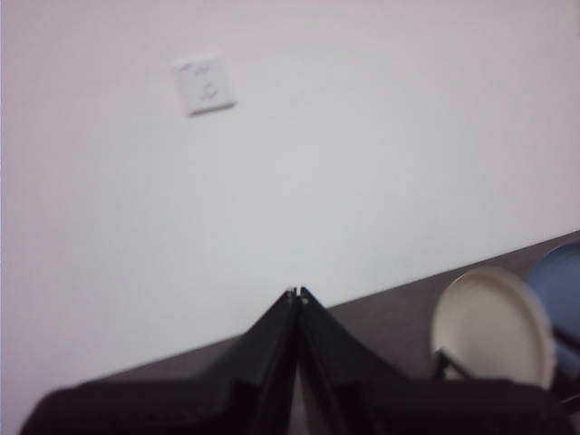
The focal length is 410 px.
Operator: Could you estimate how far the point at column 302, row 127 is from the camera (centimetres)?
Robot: About 82.4 centimetres.
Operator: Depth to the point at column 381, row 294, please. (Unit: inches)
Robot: About 35.4 inches.
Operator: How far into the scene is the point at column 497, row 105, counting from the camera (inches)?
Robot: About 35.2 inches.
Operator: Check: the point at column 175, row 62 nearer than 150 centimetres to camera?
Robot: Yes.
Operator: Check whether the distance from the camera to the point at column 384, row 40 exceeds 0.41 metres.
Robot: Yes.
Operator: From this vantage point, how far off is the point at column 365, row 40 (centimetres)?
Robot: About 82.3 centimetres.
